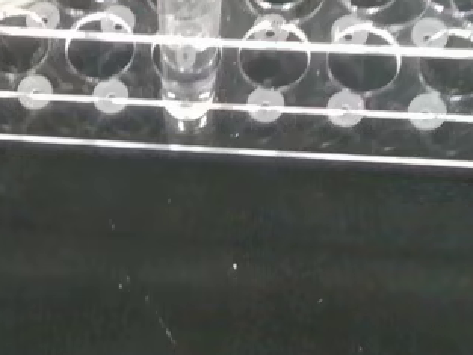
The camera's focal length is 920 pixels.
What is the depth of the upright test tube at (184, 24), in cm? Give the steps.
Actual span ≈ 1.5 cm
Edges: (159, 24), (219, 24)
Span in pixels = 219 - 159 = 60 px
Depth = focal length · actual span / span in pixels = 920 · 1.5 / 60 = 23.0 cm
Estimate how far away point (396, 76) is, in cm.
28.0
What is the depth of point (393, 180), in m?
0.280
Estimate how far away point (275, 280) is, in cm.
27.5
